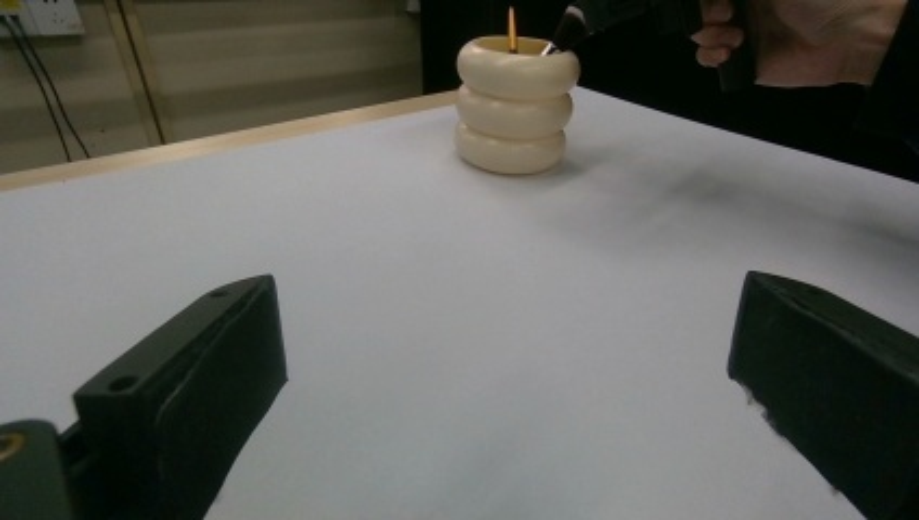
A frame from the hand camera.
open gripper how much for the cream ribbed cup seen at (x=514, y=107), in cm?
9.4cm
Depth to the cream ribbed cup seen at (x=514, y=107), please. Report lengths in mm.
375mm
